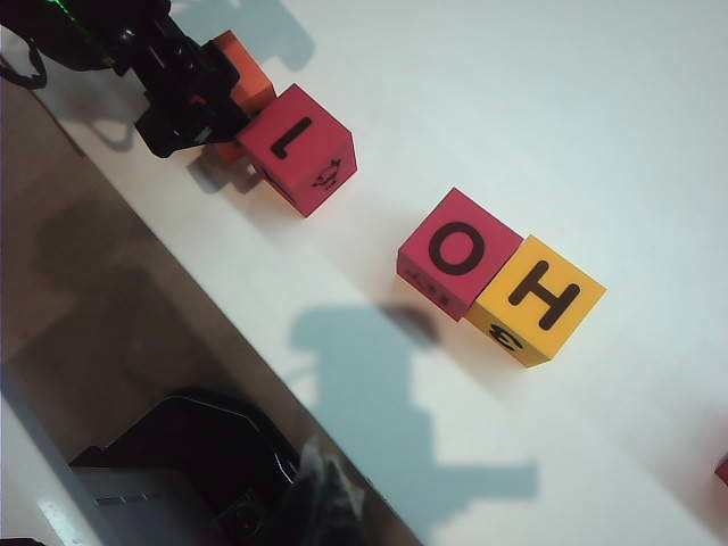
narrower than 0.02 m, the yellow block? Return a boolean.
false
